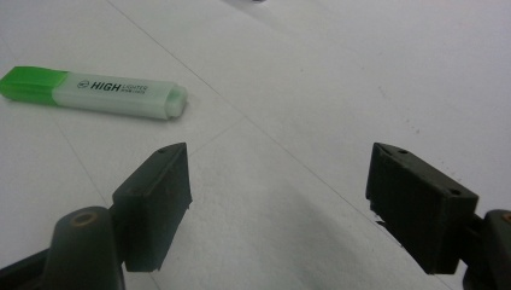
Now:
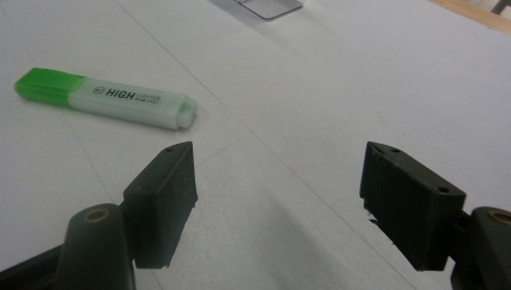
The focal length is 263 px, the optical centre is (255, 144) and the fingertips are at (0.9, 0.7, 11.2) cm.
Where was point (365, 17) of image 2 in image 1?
out of view
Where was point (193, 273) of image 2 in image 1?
[189, 267]
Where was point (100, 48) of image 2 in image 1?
[85, 43]
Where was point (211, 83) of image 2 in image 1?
[201, 70]
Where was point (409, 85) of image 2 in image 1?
[411, 56]
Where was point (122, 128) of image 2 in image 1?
[110, 122]
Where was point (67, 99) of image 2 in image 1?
[52, 96]
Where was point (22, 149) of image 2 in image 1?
[8, 150]
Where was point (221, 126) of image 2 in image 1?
[213, 112]
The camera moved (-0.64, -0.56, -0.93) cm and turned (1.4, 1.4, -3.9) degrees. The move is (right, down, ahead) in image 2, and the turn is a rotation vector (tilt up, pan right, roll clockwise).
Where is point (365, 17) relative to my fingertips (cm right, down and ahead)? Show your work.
In image 1: out of view, so can't triangulate
Depth by eye ≈ 28.2 cm
Right of the camera ≈ 12.0 cm
Down from the camera ≈ -13.7 cm
From the fingertips = (right, down, depth) − fingertips = (12.0, -13.7, 28.2) − (0.9, 0.7, 11.2) = (11.1, -14.4, 17.0) cm
If I closed now, would that point be between the fingertips? no
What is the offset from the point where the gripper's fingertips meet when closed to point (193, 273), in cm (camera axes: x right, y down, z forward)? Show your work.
In image 1: (189, 267)
Lens distortion: small
Corrected for the turn = (189, 267) rotated by (-1.4, -1.4, 3.9) degrees = (173, 271)
Shift in x = 173 − 193 = -20 px
Pixels from centre = 173 − 255 = -82 px
Depth = (focal length × move right − pixels from centre × move ahead) ÷ shift = (263 × (-0.64) − (-82) × (-0.93)) ÷ (-20) = (-168.32 − 76.26) ÷ (-20) = -244.58 ÷ (-20) = 12.2 cm
Right of the camera = (x − centre x) × depth ÷ focal length = (193 − 255) × 12.2 ÷ 263 = -2.9 cm
Down from the camera = (y − centre y) × depth ÷ focal length = (273 − 144) × 12.2 ÷ 263 = 6.0 cm
From the fingertips = (right, down, depth) − fingertips = (-2.9, 6.0, 12.2) − (0.9, 0.7, 11.2) = (-3.8, 5.3, 1.0) cm
If I closed now, would that point be between the fingertips? no
